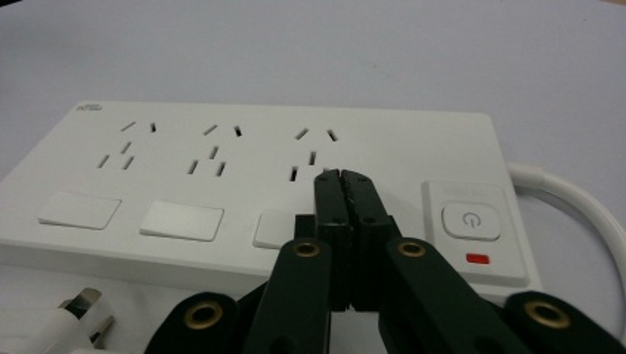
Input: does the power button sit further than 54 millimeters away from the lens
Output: Yes.
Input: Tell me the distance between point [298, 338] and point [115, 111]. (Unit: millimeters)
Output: 163
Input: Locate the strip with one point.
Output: [183, 177]
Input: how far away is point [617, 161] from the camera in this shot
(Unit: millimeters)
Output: 149
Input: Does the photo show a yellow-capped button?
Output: No.
